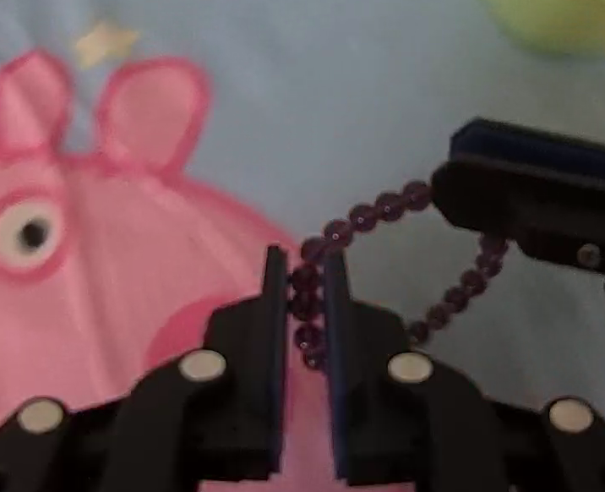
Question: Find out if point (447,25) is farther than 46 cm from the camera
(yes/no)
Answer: No.

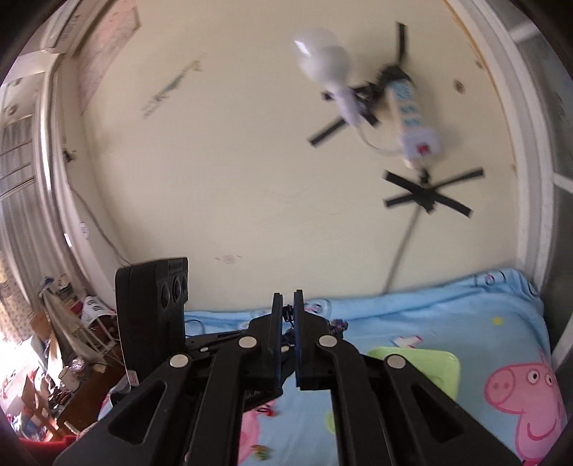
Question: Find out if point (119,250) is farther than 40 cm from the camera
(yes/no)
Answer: Yes.

